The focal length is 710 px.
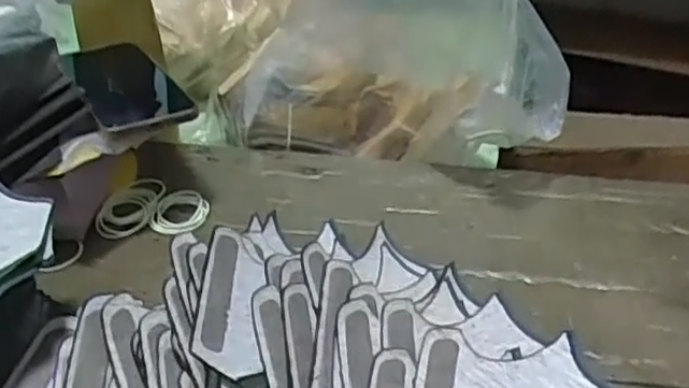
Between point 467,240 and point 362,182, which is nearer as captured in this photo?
point 467,240

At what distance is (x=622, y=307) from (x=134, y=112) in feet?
1.61

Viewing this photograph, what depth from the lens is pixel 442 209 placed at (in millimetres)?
552

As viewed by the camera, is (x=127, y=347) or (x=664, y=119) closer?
(x=127, y=347)

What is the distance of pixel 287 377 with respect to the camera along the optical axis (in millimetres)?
371

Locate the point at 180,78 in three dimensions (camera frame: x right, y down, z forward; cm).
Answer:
(-20.0, -14.0, 85.5)

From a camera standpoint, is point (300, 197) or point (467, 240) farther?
point (300, 197)

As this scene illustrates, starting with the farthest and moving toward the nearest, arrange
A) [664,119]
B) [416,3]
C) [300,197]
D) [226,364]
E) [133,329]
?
[664,119]
[416,3]
[300,197]
[133,329]
[226,364]

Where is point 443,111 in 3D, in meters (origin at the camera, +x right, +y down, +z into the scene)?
(0.086, -0.072, 0.630)

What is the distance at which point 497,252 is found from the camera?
51.8 centimetres

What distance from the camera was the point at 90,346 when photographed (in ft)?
1.26

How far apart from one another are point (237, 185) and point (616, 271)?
0.980ft

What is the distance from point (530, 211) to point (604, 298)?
98 mm

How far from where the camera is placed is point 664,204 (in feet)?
1.74

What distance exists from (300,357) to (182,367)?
6.3cm

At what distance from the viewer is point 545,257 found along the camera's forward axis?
51.1cm

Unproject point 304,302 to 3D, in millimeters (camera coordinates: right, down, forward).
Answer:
(-23, 63, 413)

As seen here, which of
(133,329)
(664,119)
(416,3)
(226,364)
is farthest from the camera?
(664,119)

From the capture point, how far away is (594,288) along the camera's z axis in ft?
1.55

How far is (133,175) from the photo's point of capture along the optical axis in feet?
2.07

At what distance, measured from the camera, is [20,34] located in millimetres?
499

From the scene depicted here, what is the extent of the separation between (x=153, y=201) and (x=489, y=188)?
27.3 cm

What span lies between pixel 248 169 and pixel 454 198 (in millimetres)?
179
